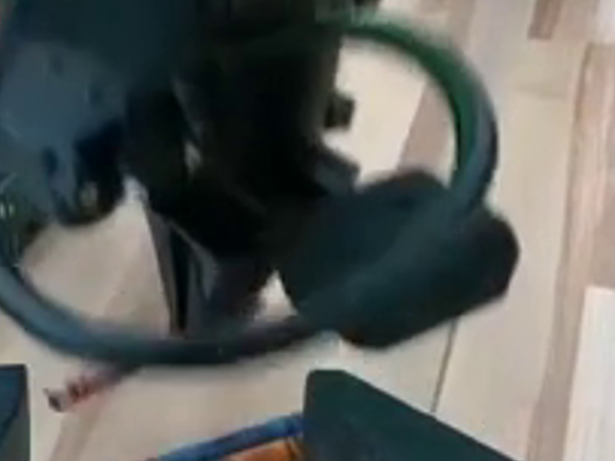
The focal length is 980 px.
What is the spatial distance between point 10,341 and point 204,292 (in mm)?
123

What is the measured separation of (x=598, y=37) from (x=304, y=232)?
13.06 inches

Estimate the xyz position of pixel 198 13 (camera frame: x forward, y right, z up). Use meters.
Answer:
(0.205, -0.023, 0.045)

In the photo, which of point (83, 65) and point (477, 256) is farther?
point (477, 256)

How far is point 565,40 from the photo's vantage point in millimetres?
560

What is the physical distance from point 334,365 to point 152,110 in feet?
0.600

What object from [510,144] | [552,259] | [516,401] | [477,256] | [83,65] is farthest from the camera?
[510,144]

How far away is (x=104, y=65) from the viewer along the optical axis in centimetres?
22.2

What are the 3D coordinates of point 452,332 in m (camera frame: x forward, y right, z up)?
(0.407, 0.054, -0.040)

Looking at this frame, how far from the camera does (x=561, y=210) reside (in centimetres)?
45.9

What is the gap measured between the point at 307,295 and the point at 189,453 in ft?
0.379

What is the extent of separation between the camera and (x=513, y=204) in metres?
0.462

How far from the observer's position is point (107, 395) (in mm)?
386

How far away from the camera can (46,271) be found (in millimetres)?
443

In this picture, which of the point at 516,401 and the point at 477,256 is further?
the point at 516,401

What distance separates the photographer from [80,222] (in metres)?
0.260

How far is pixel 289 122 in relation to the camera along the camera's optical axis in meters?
0.278

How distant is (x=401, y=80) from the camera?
0.544m

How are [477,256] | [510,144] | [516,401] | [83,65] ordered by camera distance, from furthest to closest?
[510,144], [516,401], [477,256], [83,65]

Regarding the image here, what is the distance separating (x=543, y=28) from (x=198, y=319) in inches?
12.35

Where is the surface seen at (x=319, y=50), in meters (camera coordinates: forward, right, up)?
(0.264, 0.002, 0.047)

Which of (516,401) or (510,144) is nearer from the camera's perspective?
(516,401)

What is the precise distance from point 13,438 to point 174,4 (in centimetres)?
13.7
